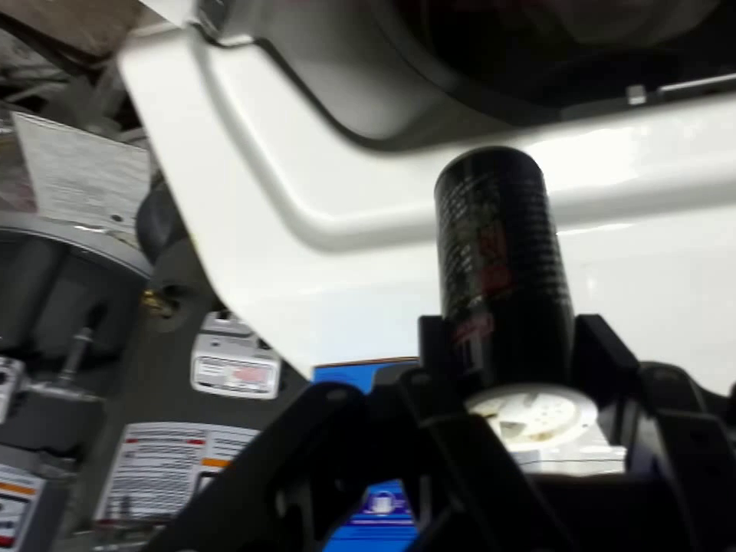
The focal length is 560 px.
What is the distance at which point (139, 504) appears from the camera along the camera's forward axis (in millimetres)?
763

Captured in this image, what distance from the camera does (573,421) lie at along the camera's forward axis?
0.484ft

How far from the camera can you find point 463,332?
0.154 m

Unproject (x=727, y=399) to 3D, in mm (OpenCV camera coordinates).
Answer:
(80, 27, 119)

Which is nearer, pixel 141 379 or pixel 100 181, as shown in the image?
pixel 141 379

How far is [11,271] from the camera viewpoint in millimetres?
1139

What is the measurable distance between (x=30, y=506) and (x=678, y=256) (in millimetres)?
1092

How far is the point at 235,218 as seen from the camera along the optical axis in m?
0.381

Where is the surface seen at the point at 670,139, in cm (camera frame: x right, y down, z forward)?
(16.6, -7.5, 29.8)

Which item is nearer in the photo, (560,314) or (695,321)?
(560,314)

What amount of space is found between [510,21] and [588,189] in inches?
20.85

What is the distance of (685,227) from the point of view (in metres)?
0.307

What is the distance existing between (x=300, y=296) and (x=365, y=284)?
51mm

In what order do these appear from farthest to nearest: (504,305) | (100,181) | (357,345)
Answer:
(100,181)
(357,345)
(504,305)

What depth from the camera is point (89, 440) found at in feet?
3.547

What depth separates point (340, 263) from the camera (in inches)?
14.87

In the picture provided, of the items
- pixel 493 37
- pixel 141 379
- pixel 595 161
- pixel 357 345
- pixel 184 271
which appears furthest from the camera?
pixel 184 271

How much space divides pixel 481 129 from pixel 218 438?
0.609 meters

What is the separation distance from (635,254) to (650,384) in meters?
0.238

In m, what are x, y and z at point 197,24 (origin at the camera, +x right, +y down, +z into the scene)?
(-0.101, -0.150, 0.345)

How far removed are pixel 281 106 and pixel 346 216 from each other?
0.078m

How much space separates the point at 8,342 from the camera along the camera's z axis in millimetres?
1052

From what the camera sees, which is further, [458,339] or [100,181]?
[100,181]
